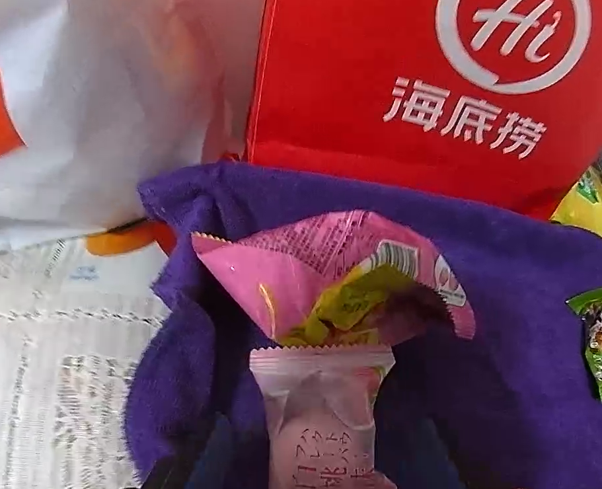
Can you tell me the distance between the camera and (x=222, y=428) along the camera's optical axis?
0.339ft

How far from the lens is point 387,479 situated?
0.442 ft

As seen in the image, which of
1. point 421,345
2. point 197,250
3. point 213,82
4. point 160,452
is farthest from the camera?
point 213,82

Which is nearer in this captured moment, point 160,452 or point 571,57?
point 160,452

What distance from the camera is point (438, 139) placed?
211 millimetres

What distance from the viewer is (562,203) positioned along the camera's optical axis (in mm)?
271

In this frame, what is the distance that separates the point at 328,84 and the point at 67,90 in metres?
0.118

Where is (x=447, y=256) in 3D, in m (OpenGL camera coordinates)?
(0.090, -0.006, -0.241)

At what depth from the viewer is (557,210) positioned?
275 mm

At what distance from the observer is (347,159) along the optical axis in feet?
0.734

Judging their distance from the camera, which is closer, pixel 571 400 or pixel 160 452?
pixel 160 452

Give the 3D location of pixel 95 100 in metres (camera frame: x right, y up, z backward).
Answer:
(-0.085, 0.063, -0.148)

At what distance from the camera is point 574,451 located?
0.168m

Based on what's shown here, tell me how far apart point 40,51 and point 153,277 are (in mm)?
126

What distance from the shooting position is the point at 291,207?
0.731 feet

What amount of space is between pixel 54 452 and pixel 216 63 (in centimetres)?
22.3

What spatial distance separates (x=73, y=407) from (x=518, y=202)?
0.283 m

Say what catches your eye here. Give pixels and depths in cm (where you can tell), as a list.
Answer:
- pale pink snack packet (324, 439): 13.3 cm
- opened pink bag (332, 267)
- white bag (0, 56)
- purple towel (497, 320): 22.0 cm
- red bag (463, 22): 15.9 cm
